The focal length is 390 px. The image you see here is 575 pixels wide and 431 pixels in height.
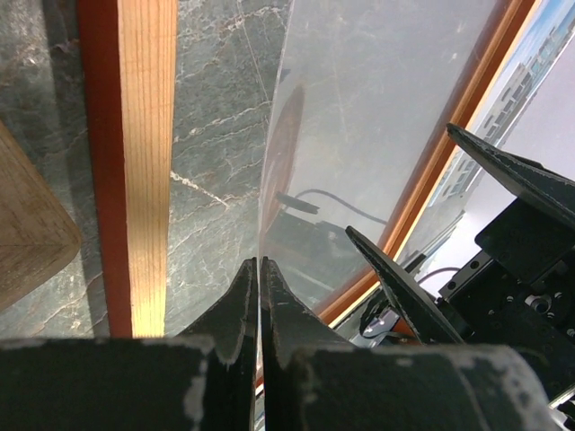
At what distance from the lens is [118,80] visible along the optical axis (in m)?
0.088

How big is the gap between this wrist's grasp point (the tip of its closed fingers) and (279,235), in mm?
86

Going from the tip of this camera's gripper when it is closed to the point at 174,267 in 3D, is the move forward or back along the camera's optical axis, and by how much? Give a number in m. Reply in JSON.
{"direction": "forward", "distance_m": 0.021}

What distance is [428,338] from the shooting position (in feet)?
0.720

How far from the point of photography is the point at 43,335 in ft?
0.436

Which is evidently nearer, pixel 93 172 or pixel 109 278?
pixel 93 172

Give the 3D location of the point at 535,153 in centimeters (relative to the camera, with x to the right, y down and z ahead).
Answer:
(45.7, -11.6, 74.4)

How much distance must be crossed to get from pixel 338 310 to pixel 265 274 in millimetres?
306

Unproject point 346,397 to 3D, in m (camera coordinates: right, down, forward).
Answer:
(0.005, 0.015, 0.031)

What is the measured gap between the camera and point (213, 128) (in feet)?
0.461

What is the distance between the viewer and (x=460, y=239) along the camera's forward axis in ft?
2.984

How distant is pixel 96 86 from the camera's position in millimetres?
93

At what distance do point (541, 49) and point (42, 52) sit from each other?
0.557 m

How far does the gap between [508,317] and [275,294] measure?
179 millimetres

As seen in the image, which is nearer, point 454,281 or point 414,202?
point 454,281

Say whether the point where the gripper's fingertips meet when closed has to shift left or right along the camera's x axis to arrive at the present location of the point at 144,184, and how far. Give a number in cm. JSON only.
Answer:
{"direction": "left", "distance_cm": 3.1}

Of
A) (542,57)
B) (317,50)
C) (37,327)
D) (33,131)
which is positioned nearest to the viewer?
(33,131)

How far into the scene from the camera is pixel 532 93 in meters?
0.607

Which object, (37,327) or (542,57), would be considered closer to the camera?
(37,327)

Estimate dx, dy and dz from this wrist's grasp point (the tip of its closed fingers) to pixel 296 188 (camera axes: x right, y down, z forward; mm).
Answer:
(15, -34, 66)

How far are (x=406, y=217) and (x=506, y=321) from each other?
191mm

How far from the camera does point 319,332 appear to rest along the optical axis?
8.0 cm

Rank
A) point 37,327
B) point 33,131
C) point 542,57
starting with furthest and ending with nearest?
point 542,57 > point 37,327 > point 33,131

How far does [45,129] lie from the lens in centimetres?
9.5

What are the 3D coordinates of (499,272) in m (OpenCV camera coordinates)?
(0.134, 0.036, 0.254)

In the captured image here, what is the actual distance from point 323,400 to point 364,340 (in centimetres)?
69.5

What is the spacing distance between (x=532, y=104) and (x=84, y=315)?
31.64 inches
